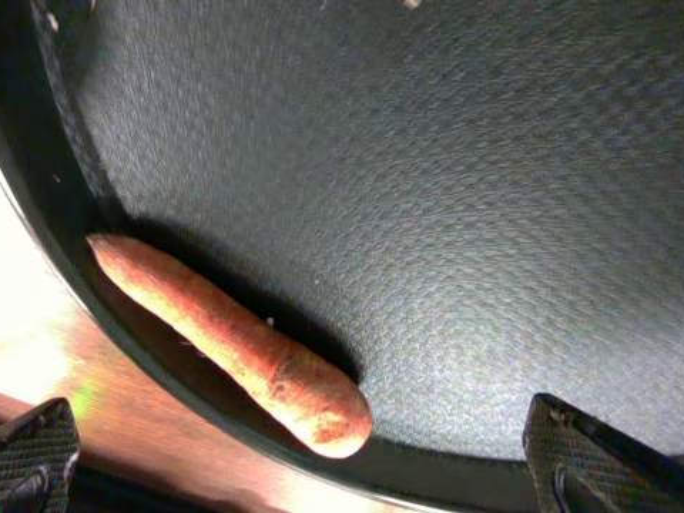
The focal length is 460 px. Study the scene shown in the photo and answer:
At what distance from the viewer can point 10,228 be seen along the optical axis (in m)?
0.169

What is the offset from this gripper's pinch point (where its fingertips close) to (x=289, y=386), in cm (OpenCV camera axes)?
(-1.2, 1.6, 8.2)

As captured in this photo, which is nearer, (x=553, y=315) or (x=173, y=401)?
(x=553, y=315)

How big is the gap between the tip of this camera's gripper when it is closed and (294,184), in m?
0.078

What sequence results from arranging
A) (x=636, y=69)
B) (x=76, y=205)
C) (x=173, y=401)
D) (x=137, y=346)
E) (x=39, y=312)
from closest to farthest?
(x=636, y=69), (x=76, y=205), (x=137, y=346), (x=39, y=312), (x=173, y=401)

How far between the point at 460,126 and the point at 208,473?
22.2cm

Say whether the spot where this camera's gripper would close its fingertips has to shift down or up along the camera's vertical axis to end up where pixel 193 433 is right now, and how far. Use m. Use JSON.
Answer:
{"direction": "down", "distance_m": 0.057}

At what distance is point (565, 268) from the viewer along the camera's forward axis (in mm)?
160

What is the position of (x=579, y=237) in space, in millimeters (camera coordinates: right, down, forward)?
(75, -6, 153)

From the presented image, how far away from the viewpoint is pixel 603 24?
0.121m

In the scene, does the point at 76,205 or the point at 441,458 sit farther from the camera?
the point at 441,458

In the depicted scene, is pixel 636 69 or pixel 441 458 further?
pixel 441 458

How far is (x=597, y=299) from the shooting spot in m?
0.166

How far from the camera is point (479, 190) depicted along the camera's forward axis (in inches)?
5.75

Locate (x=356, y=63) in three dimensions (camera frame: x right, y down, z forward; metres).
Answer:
(0.004, -0.054, 0.130)

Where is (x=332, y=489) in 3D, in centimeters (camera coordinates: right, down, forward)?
(-0.5, 12.4, 24.5)

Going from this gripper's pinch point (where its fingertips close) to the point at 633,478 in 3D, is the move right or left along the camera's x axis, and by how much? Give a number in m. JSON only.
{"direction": "right", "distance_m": 0.050}

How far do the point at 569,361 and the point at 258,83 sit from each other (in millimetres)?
151

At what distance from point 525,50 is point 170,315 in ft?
0.463

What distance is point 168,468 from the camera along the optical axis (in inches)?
9.89

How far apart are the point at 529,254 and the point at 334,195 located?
0.221 ft

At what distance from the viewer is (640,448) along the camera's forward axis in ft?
0.242

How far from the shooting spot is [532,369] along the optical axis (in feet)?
0.613

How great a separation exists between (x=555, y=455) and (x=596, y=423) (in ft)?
0.039

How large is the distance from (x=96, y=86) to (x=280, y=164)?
6.0 cm

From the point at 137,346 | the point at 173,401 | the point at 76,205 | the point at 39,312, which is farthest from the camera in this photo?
the point at 173,401

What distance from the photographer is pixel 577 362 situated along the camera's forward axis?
183mm
